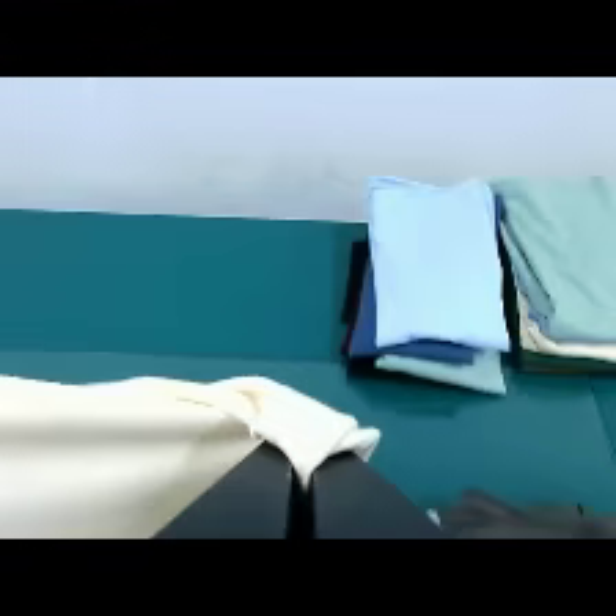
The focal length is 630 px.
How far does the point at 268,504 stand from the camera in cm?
11.7

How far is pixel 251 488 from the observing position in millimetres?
122

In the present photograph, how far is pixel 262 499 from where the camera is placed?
11.8 cm

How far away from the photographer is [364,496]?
0.12 meters

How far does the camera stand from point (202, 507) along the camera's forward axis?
0.12 meters

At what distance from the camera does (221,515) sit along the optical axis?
0.11m

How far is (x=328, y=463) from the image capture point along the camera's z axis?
5.32 inches
